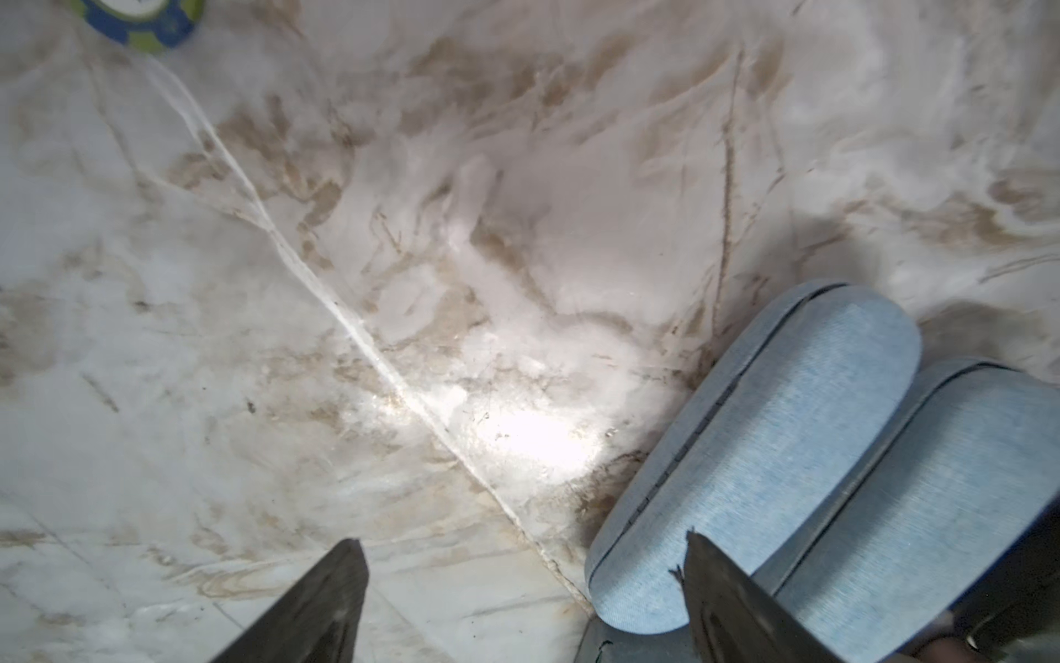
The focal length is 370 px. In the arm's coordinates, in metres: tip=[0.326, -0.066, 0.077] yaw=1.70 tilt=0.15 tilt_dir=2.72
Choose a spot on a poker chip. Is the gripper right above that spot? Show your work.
Poker chip: at (149, 26)
Going straight down, the gripper lands at: (511, 414)
Offset right in the image ~ -0.101 m
Offset up in the image ~ 0.124 m
Image right, in the arm's axes = (cos(yaw), sin(yaw)) = (cos(1.70), sin(1.70)) = (-0.129, 0.992)
Image up, in the arm's axes = (-sin(yaw), cos(yaw)) = (-0.992, -0.129)
Move = offset right * image right + offset up * image up = -0.101 * (-0.129, 0.992) + 0.124 * (-0.992, -0.129) = (-0.110, -0.116) m
New position = tip + move = (0.326, -0.066) + (-0.110, -0.116) = (0.216, -0.182) m
Distance to move = sqrt((-0.110)**2 + (-0.116)**2) = 0.160 m
Lined up (within 0.02 m)? 0.160 >= 0.02, so no
